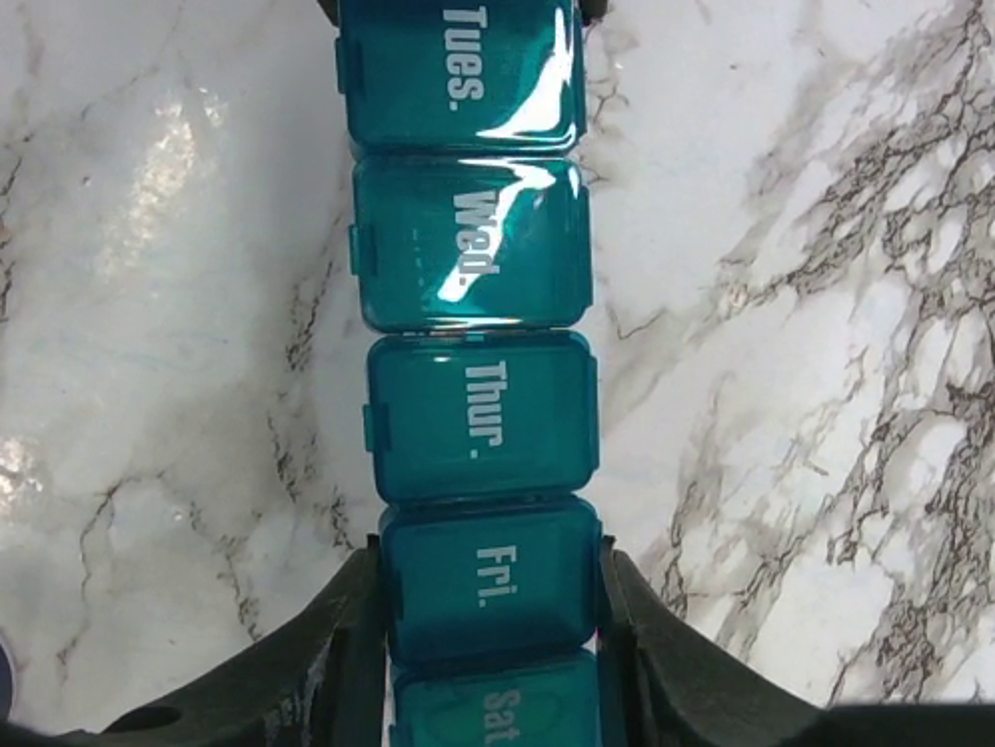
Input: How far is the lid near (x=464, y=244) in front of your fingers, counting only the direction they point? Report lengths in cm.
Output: About 3.0 centimetres along the axis.
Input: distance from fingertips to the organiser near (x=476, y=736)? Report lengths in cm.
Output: About 3.0 centimetres.
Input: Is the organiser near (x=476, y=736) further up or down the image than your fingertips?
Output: The organiser near (x=476, y=736) is further down in the image.
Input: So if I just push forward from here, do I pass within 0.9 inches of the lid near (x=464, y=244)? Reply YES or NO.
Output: NO
